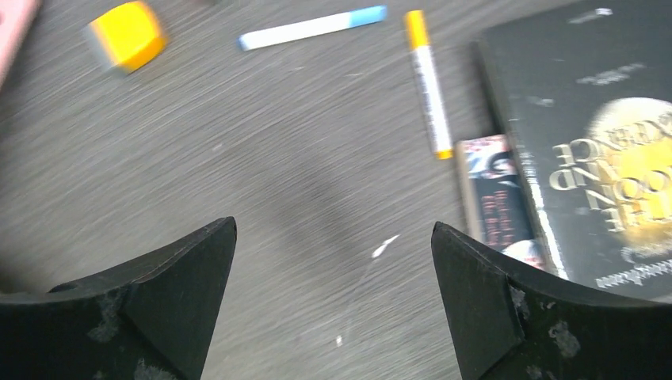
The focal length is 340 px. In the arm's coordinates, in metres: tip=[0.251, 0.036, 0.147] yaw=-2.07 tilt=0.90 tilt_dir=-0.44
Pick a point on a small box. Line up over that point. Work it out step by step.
Small box: at (495, 198)
Where the gripper would land: (346, 214)
Error right in the image ≈ 0.115 m
Error up in the image ≈ 0.014 m
Image right, in the arm's axes = (cos(yaw), sin(yaw)) = (cos(-2.07), sin(-2.07)) = (-0.479, -0.878)
Image up, in the arm's axes = (-sin(yaw), cos(yaw)) = (0.878, -0.479)
Move = error right · image right + error up · image up = 0.115 · (-0.479, -0.878) + 0.014 · (0.878, -0.479) = (-0.043, -0.108) m
Goal = tip + move = (0.251, 0.036) + (-0.043, -0.108) = (0.208, -0.072) m
Length of the move = √((-0.043)² + (-0.108)²) = 0.116 m
Lined up already (within 0.02 m)? 0.116 ≥ 0.02, so no
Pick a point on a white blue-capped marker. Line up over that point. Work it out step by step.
White blue-capped marker: at (313, 28)
Where the gripper would land: (346, 214)
Error right in the image ≈ -0.027 m
Error up in the image ≈ 0.155 m
Image right, in the arm's axes = (cos(yaw), sin(yaw)) = (cos(-2.07), sin(-2.07)) = (-0.479, -0.878)
Image up, in the arm's axes = (-sin(yaw), cos(yaw)) = (0.878, -0.479)
Move = error right · image right + error up · image up = -0.027 · (-0.479, -0.878) + 0.155 · (0.878, -0.479) = (0.149, -0.051) m
Goal = tip + move = (0.251, 0.036) + (0.149, -0.051) = (0.400, -0.015) m
Length of the move = √(0.149² + (-0.051)²) = 0.157 m
Lined up already (within 0.02 m)? 0.157 ≥ 0.02, so no
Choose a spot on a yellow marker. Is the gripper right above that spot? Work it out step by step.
Yellow marker: at (428, 79)
Where the gripper would land: (346, 214)
Error right in the image ≈ 0.067 m
Error up in the image ≈ 0.111 m
Image right, in the arm's axes = (cos(yaw), sin(yaw)) = (cos(-2.07), sin(-2.07)) = (-0.479, -0.878)
Image up, in the arm's axes = (-sin(yaw), cos(yaw)) = (0.878, -0.479)
Move = error right · image right + error up · image up = 0.067 · (-0.479, -0.878) + 0.111 · (0.878, -0.479) = (0.065, -0.112) m
Goal = tip + move = (0.251, 0.036) + (0.065, -0.112) = (0.316, -0.076) m
Length of the move = √(0.065² + (-0.112)²) = 0.129 m
Lined up (within 0.02 m)? 0.129 ≥ 0.02, so no
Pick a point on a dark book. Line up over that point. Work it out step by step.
Dark book: at (594, 158)
Where the gripper would land: (346, 214)
Error right in the image ≈ 0.178 m
Error up in the image ≈ 0.042 m
Image right, in the arm's axes = (cos(yaw), sin(yaw)) = (cos(-2.07), sin(-2.07)) = (-0.479, -0.878)
Image up, in the arm's axes = (-sin(yaw), cos(yaw)) = (0.878, -0.479)
Move = error right · image right + error up · image up = 0.178 · (-0.479, -0.878) + 0.042 · (0.878, -0.479) = (-0.048, -0.176) m
Goal = tip + move = (0.251, 0.036) + (-0.048, -0.176) = (0.203, -0.140) m
Length of the move = √((-0.048)² + (-0.176)²) = 0.182 m
Lined up already (within 0.02 m)? 0.182 ≥ 0.02, so no
